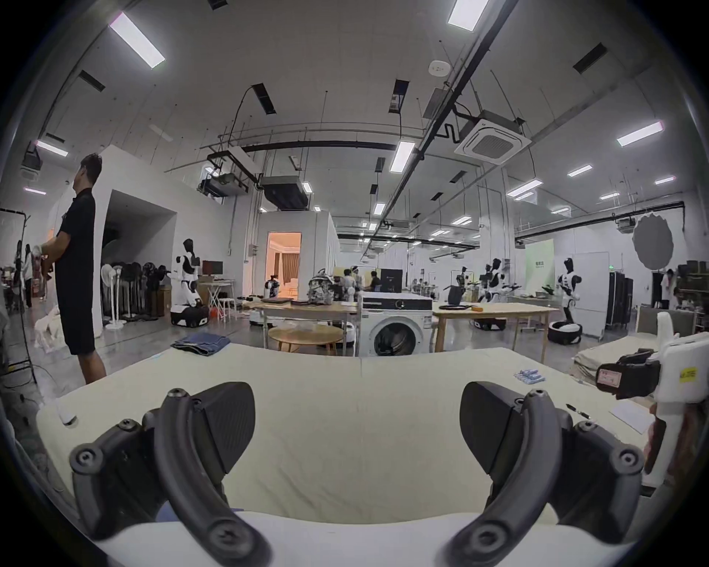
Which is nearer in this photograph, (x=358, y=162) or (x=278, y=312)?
(x=278, y=312)

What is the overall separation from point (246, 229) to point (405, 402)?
254.98 inches

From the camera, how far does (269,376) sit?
0.779 metres

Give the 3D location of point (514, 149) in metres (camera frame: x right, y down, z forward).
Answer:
(2.702, -2.276, 2.386)

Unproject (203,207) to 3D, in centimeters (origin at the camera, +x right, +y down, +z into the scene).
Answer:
(-409.8, -208.1, 449.2)

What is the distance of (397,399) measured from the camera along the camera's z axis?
26.82 inches

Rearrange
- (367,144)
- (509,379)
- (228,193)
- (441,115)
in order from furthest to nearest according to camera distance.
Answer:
(228,193)
(367,144)
(441,115)
(509,379)

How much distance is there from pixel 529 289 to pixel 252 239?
26.752 feet

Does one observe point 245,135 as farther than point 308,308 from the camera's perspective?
Yes

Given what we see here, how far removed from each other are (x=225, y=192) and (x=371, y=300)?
6052mm

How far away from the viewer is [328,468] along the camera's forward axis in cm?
35.4

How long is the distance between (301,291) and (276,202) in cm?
290.4

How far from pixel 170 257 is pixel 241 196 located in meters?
3.065

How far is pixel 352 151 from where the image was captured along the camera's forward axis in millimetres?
6354

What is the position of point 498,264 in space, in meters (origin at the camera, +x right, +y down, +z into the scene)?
(3.199, -0.445, 3.968)

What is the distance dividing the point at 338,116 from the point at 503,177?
6.053m

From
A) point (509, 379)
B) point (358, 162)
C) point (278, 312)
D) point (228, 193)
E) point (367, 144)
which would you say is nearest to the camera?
point (509, 379)

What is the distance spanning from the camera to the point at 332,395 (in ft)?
2.279

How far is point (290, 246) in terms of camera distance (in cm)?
689.3

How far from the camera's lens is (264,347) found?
187.8cm

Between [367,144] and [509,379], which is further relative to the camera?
[367,144]

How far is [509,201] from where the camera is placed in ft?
19.132

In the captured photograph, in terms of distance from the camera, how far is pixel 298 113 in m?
4.347
